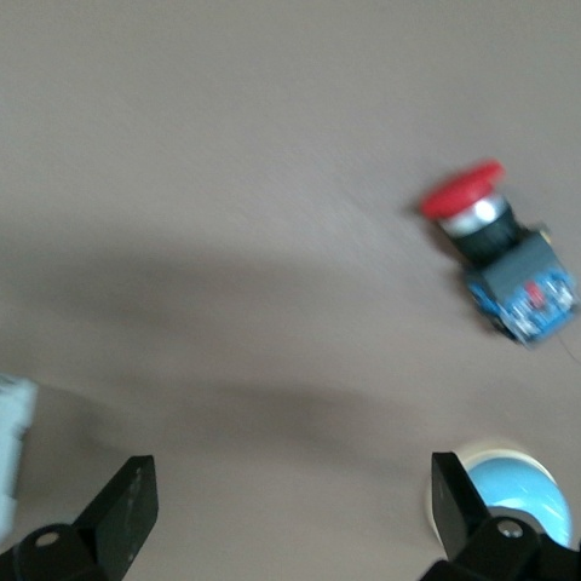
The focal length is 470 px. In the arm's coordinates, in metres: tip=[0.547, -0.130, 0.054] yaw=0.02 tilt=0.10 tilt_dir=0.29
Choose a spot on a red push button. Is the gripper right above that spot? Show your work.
Red push button: pixel (498, 247)
Spot straight below the gripper: (289, 405)
Offset right in the picture ≈ 0.092 m
Offset up in the picture ≈ 0.074 m
Picture right, in the arm's axes = (cos(yaw), sin(yaw)) = (cos(0.02), sin(0.02)) = (1.000, 0.020)
Picture up, in the arm's axes = (-sin(yaw), cos(yaw)) = (-0.020, 1.000)
Move = offset right × picture right + offset up × picture up = 0.092 × (1.000, 0.020) + 0.074 × (-0.020, 1.000) = (0.091, 0.076) m
Goal = tip + move = (0.547, -0.130) + (0.091, 0.076) = (0.638, -0.054) m
Length of the move = √(0.091² + 0.076²) = 0.119 m
Lined up (within 0.02 m)? 0.119 ≥ 0.02, so no
